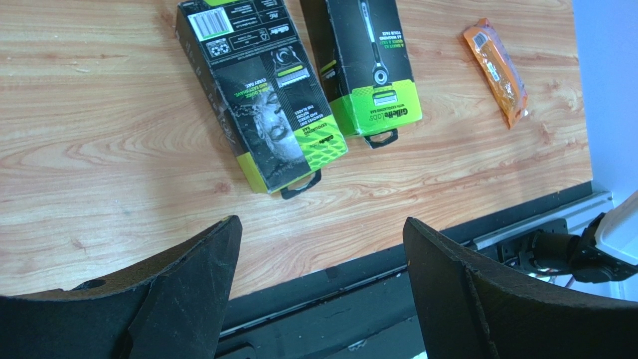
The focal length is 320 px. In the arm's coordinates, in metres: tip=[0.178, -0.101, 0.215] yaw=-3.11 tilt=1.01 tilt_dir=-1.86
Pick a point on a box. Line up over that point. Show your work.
Box: pixel (238, 36)
Where the gripper would land: (231, 210)
Error right in the image: about -0.011 m (measured in the arm's xy plane; from this camera angle, the point appears right of the landing spot)
Error up in the image: about 0.157 m
Image right, in the arm's axes = (cos(yaw), sin(yaw)) = (cos(-3.11), sin(-3.11)) = (-1.000, -0.032)
Image up, in the arm's axes = (-sin(yaw), cos(yaw)) = (0.032, -1.000)
Move = error right * image right + error up * image up = -0.011 * (-1.000, -0.032) + 0.157 * (0.032, -1.000) = (0.016, -0.157) m
Goal = tip + move = (0.178, -0.101) + (0.016, -0.157) = (0.194, -0.258) m
Length of the move = sqrt(0.016^2 + (-0.157)^2) = 0.158 m
Already lined up (within 0.02 m)? 0.158 >= 0.02, so no
